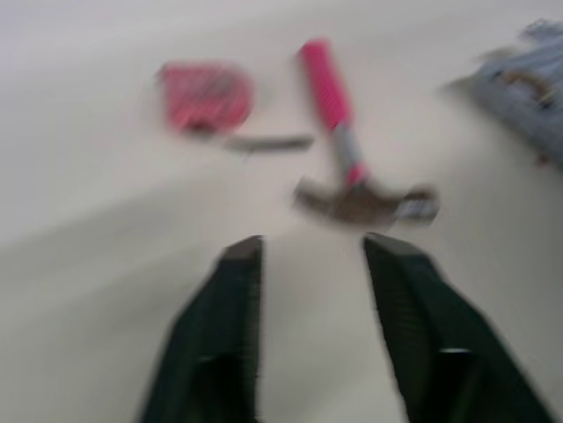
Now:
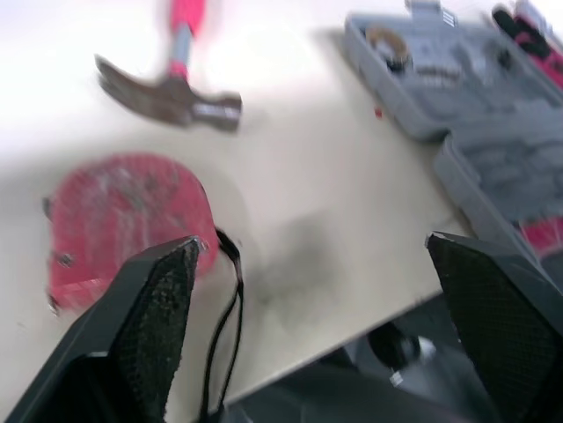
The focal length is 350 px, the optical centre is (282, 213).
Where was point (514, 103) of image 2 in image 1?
out of view
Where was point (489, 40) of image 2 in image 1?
out of view
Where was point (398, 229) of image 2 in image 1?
out of view
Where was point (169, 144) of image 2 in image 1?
hidden
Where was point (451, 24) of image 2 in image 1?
out of view
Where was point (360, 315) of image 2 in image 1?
out of view
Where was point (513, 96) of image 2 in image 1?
out of view
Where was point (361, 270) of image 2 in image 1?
out of view
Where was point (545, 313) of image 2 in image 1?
on the gripper
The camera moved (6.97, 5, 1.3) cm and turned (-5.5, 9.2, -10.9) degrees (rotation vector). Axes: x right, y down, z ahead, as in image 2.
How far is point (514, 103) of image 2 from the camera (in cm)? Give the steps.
Same point in image 1: out of view, so can't triangulate
Estimated depth ≈ 26.7 cm
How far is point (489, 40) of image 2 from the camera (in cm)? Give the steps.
Same point in image 1: out of view, so can't triangulate
Estimated depth ≈ 32.5 cm
